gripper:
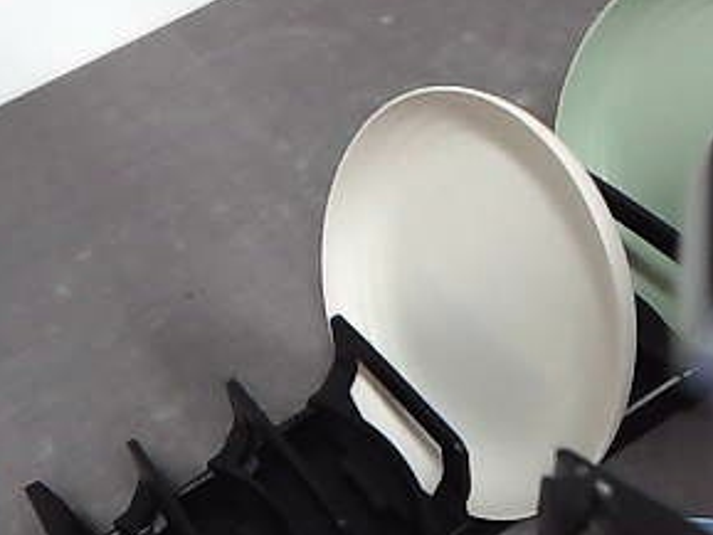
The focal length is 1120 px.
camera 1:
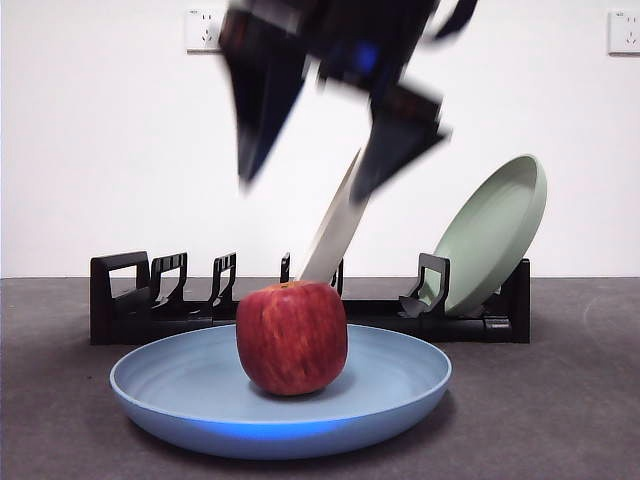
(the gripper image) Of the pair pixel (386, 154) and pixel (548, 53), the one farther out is pixel (548, 53).
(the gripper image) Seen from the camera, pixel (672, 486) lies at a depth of 0.562 meters.
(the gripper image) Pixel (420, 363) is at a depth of 0.567 meters.
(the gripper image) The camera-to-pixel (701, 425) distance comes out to 0.584 meters.
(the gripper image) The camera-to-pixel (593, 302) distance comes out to 0.475 meters.
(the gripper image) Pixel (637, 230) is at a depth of 0.596 meters.
